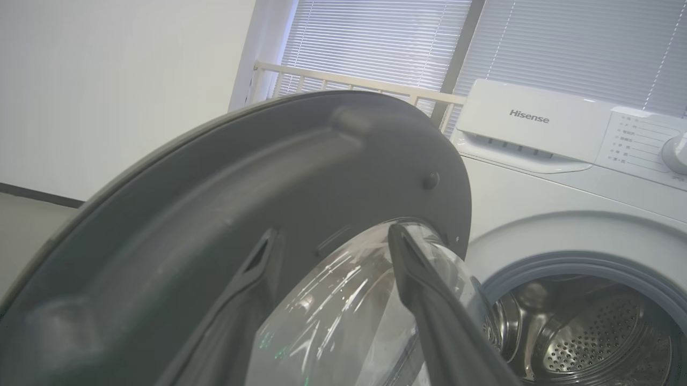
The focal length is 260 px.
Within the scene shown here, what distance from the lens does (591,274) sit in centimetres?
35.9

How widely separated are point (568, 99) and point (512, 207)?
168mm

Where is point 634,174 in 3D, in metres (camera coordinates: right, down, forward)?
(0.385, -0.018, 0.328)

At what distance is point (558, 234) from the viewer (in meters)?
0.369

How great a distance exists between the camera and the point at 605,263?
1.130ft

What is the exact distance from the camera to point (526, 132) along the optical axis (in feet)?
1.245

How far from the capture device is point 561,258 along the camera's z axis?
36.8 cm

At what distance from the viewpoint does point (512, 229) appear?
39.6cm

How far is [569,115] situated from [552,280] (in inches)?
9.61

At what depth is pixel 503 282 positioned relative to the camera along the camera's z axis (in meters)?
0.401

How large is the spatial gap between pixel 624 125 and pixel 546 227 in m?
0.168

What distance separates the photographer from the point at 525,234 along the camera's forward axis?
38.8cm

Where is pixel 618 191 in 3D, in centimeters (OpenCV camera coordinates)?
(36.7, 0.5, 33.4)

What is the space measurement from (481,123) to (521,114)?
0.178ft

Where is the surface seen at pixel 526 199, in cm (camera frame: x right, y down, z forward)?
(26.8, 1.8, 37.9)

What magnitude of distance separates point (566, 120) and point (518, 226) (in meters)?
0.164

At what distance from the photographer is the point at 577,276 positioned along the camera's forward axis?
0.377 meters

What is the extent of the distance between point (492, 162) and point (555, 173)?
0.082 metres
